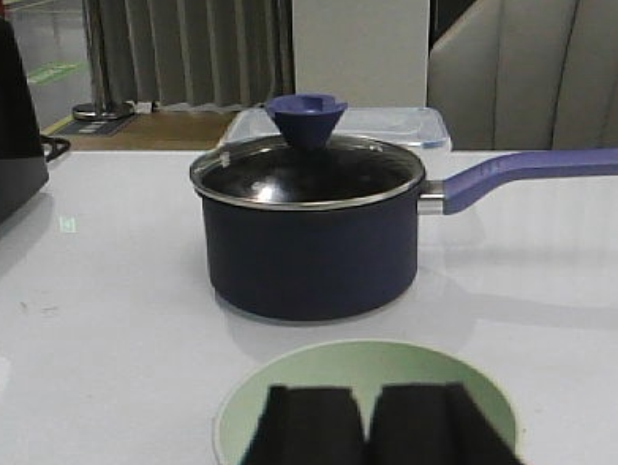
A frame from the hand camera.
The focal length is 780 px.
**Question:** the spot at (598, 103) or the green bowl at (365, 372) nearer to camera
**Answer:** the green bowl at (365, 372)

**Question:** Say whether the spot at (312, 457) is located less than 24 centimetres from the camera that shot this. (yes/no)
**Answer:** yes

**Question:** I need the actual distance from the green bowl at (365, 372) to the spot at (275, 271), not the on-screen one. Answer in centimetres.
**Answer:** roughly 13.8 centimetres

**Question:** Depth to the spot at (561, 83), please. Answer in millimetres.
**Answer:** roughly 1549 millimetres

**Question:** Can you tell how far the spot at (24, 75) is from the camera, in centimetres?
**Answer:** roughly 76.2 centimetres

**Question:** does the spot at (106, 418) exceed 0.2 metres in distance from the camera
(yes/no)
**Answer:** yes

